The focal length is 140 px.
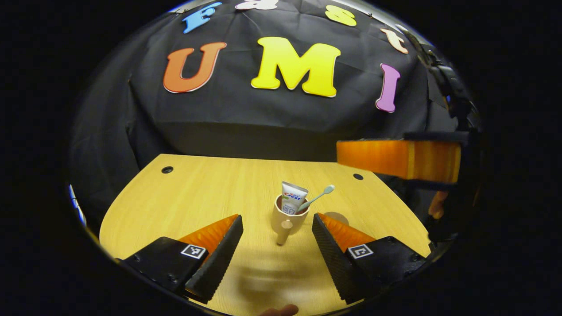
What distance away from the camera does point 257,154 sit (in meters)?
0.54

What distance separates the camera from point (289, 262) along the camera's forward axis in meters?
0.19

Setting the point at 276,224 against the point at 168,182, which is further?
the point at 168,182

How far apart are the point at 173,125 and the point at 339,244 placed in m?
0.62

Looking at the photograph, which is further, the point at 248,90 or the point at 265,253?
the point at 248,90

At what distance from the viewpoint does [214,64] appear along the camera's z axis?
0.38 metres

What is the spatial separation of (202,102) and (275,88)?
276 millimetres

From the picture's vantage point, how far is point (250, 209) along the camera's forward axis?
1.013 feet

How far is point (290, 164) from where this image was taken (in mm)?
542

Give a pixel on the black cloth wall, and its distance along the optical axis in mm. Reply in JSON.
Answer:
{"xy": [281, 121], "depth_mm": 498}

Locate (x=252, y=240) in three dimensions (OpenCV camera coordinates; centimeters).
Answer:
(-5.7, 18.6, 22.9)

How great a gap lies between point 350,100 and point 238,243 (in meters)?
0.66

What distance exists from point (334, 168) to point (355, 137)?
0.19 metres

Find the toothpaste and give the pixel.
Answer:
(292, 198)

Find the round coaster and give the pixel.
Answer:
(338, 217)

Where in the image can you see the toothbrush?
(317,196)

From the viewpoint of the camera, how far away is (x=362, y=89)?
0.47 m

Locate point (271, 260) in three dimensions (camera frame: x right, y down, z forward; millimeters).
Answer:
(-18, 215, 191)

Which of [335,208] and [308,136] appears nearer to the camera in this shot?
[335,208]

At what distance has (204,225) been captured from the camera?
0.23 meters

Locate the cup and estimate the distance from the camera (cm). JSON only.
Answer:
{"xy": [288, 217], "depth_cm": 22.1}

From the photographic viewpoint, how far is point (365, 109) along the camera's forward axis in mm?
507
